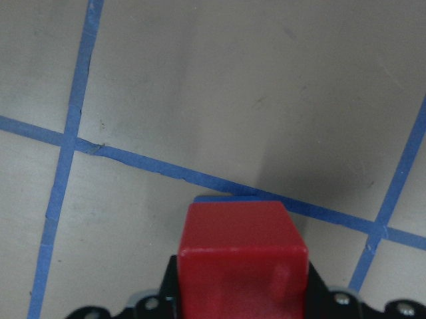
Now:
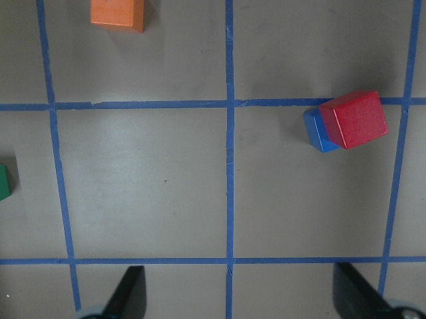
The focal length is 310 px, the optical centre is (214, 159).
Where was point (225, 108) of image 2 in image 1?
[57, 147]
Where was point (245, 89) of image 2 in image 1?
[100, 127]
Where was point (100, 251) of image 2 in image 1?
out of view
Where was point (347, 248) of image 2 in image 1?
out of view
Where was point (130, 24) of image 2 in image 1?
out of view
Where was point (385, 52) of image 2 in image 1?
[364, 136]
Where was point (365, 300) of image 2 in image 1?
on the gripper
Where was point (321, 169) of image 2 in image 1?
hidden
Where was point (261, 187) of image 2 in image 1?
[94, 300]
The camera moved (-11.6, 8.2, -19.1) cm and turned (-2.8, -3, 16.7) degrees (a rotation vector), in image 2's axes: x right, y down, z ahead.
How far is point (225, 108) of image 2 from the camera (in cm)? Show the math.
In image 1: (57, 147)
Lens distortion: small
Without the rotation = (57, 147) rotated by (2.8, 3, -16.7) degrees = (78, 175)
Shift in x = 78 − 225 = -147 px
Pixels from centre = 78 − 214 = -136 px
Depth = (focal length × move right − pixels from centre × move ahead) / shift = (310 × (-11.6) − (-136) × (-19.1)) / (-147) = (-3596 − 2597.6) / (-147) = -6193.6 / (-147) = 42.1 cm
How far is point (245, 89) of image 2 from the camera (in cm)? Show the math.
In image 1: (100, 127)
Lens distortion: small
Without the rotation = (100, 127) rotated by (2.8, 3, -16.7) degrees = (111, 144)
Shift in x = 111 − 245 = -134 px
Pixels from centre = 111 − 214 = -103 px
Depth = (focal length × move right − pixels from centre × move ahead) / shift = (310 × (-11.6) − (-103) × (-19.1)) / (-134) = (-3596 − 1967.3) / (-134) = -5563.3 / (-134) = 41.5 cm
